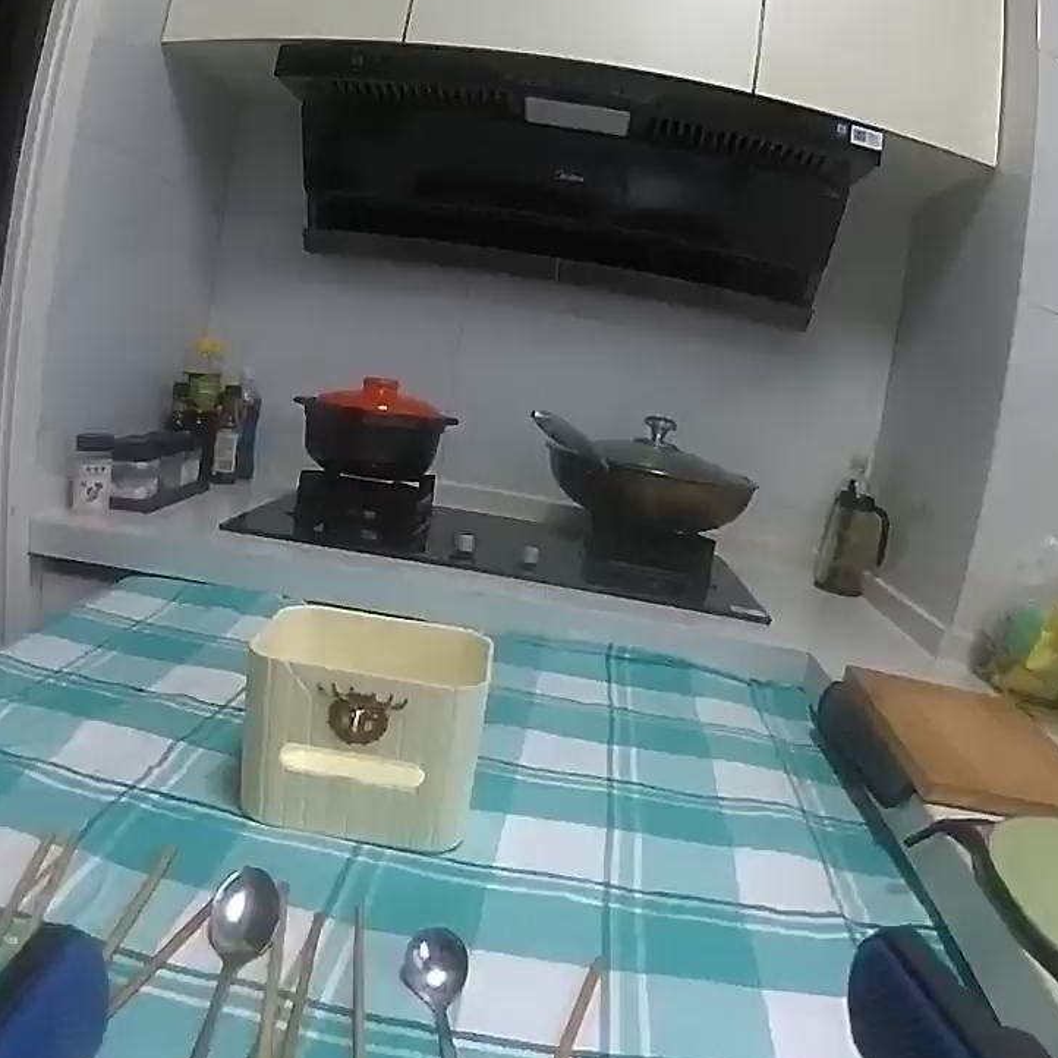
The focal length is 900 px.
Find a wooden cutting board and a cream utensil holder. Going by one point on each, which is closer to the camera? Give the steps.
Wooden cutting board: at (966, 749), depth ≈ 72.2 cm
Cream utensil holder: at (362, 709), depth ≈ 57.2 cm
Compare the depths: 57.2 < 72.2
Closer: cream utensil holder
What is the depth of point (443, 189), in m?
1.30
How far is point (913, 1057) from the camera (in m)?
0.09
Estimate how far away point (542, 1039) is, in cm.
44.3
